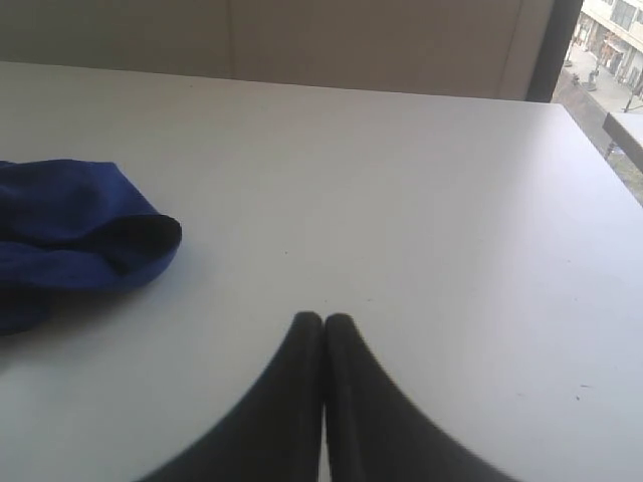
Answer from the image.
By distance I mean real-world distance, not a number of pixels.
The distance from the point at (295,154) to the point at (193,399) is 32 centimetres.
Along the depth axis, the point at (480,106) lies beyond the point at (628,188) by 17 centimetres.
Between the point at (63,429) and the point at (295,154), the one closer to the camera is the point at (63,429).
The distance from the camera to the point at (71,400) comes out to 29 centimetres.
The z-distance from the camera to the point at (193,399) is 29 centimetres.
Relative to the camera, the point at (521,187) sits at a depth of 51 centimetres.
